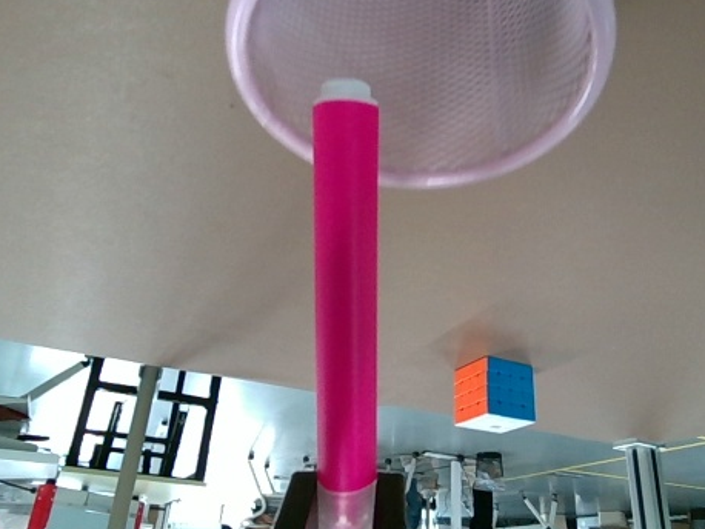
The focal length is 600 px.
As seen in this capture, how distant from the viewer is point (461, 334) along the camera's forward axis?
0.55m

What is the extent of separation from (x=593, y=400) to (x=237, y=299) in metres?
0.49

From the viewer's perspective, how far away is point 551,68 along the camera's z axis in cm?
16.7

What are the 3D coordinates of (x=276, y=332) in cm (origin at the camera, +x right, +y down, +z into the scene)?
(-7.1, 6.5, 56.5)

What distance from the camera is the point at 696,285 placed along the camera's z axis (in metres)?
0.43

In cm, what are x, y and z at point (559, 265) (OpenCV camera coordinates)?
(14.7, 0.1, 41.7)

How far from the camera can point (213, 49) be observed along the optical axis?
10.24 inches

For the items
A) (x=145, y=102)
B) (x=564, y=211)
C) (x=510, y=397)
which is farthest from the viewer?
(x=510, y=397)

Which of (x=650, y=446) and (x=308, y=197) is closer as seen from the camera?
(x=308, y=197)

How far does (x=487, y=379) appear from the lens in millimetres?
578

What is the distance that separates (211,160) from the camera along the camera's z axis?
0.33 meters

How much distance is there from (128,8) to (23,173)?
15.3cm

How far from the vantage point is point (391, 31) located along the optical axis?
0.643 ft

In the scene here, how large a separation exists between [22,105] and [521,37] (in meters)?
0.24

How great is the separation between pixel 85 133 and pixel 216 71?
0.09 metres

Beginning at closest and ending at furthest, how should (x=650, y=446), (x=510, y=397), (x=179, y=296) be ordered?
1. (x=179, y=296)
2. (x=510, y=397)
3. (x=650, y=446)

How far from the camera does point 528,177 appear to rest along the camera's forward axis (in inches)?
12.91

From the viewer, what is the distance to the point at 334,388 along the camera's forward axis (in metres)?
0.14

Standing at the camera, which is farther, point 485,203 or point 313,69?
point 485,203

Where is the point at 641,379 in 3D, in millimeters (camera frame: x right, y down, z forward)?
(324, 129, 649)

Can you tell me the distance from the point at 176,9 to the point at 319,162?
14.9 centimetres

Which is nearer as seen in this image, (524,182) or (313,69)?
(313,69)

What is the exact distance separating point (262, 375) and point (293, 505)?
566 millimetres
